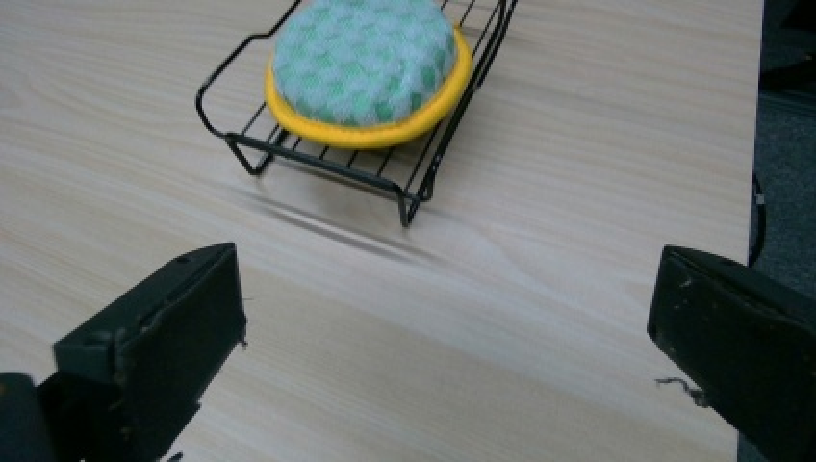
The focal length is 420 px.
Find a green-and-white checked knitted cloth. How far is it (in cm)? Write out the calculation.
Location: (364, 60)
Opposite edges: (274, 63), (453, 63)
Size in pixels = 453 - 274 = 179 px
Physical size ≈ 9.8 cm
Depth = focal length · physical size / size in pixels = 420 · 9.8 / 179 = 23.0 cm
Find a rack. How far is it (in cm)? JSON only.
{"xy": [408, 174], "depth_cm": 26.8}
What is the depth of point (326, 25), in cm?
23.9
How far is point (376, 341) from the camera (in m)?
0.219
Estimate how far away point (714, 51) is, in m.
0.299
